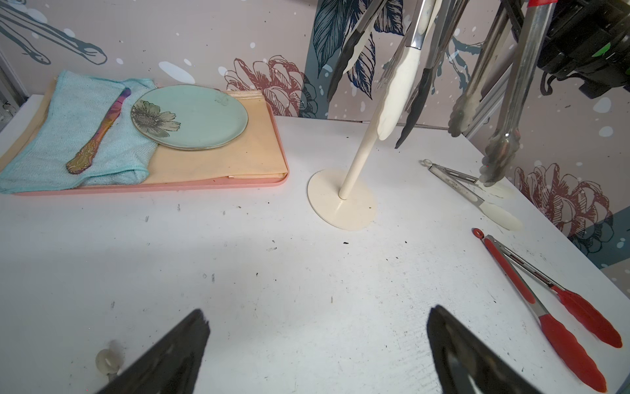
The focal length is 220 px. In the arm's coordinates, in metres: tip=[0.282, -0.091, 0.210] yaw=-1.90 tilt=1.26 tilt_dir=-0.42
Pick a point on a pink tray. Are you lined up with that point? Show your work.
Pink tray: at (224, 182)
Where the gripper would land, going straight down: (262, 380)
Offset right in the image ≈ -0.102 m
Offset up in the image ≈ 0.238 m
Image right, in the arm's axes = (cos(yaw), sin(yaw)) = (cos(-1.90), sin(-1.90)) = (-0.323, -0.946)
Image up, in the arm's axes = (-sin(yaw), cos(yaw)) = (0.946, -0.323)
Move = offset right × image right + offset up × image up = -0.102 × (-0.323, -0.946) + 0.238 × (0.946, -0.323) = (0.258, 0.020) m
New position = tip + move = (0.282, -0.091) + (0.258, 0.020) = (0.540, -0.071) m
Distance to move = √(0.258² + 0.020²) = 0.259 m
Lined up (within 0.02 m)? 0.259 ≥ 0.02, so no
